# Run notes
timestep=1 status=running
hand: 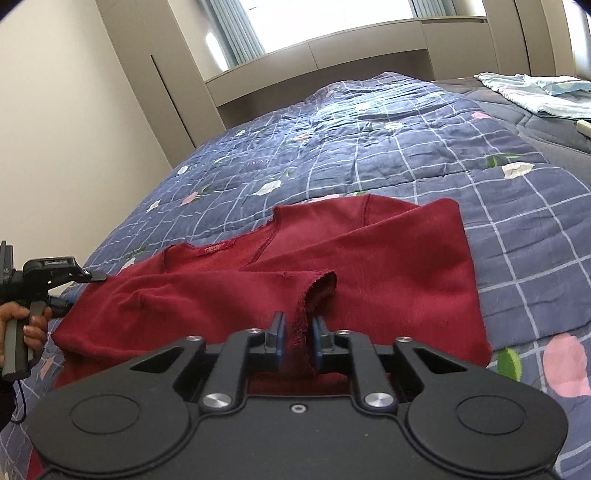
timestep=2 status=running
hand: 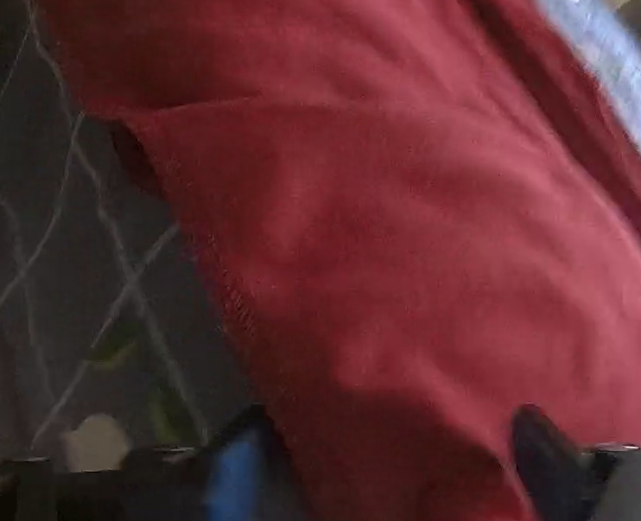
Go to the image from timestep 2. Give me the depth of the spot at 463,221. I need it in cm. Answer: about 20.4 cm
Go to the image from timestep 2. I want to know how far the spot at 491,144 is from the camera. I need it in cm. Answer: about 24.7 cm
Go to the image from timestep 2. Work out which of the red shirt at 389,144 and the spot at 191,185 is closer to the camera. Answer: the spot at 191,185
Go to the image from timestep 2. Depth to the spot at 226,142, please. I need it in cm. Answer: about 17.2 cm
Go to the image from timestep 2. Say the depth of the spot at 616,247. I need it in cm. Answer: about 28.8 cm
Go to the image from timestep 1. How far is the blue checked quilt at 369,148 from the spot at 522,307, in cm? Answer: about 33.6 cm
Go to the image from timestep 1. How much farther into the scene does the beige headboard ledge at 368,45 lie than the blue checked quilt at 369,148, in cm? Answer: about 79.9 cm
